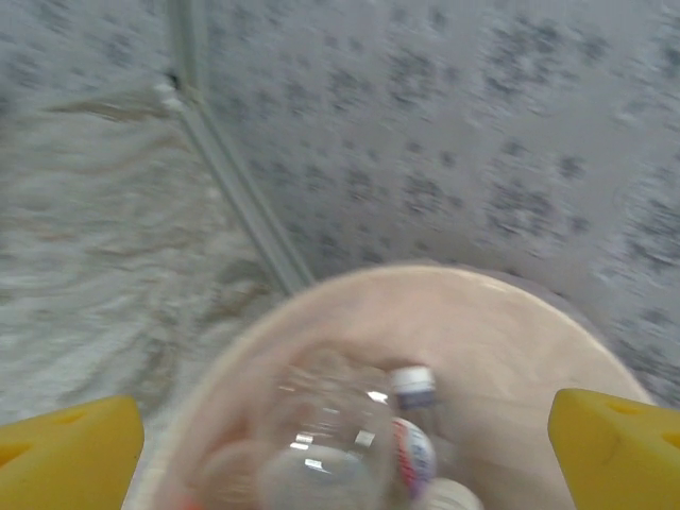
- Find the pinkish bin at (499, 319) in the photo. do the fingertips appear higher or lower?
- lower
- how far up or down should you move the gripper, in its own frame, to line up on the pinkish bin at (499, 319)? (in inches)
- down 2.6 inches
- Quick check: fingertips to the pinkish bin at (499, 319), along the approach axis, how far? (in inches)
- 5.3 inches
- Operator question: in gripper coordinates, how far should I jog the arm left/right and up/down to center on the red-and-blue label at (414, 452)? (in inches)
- right 2.1 inches, down 7.2 inches
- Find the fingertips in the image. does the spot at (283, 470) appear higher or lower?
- lower
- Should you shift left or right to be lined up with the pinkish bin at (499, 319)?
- right
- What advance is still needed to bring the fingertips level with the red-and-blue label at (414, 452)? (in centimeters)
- 13.8 centimeters
